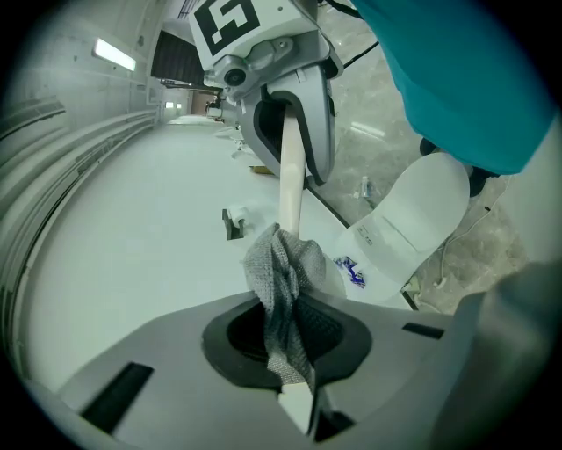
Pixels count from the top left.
The grey woven cloth at [283, 291] sits 0.091 m from the camera.
Out of pixel [209, 199] and the cream plastic toilet brush handle at [290, 177], the one further from the camera is pixel [209, 199].
The distance from the cream plastic toilet brush handle at [290, 177] to the grey woven cloth at [283, 291] is 0.087 m.
In camera coordinates, pixel [330, 160] has a depth of 0.098 m.
The depth of pixel [164, 286] is 0.422 m.
Of the two, pixel [293, 289] and pixel [160, 232], the one nearest the camera is pixel [293, 289].
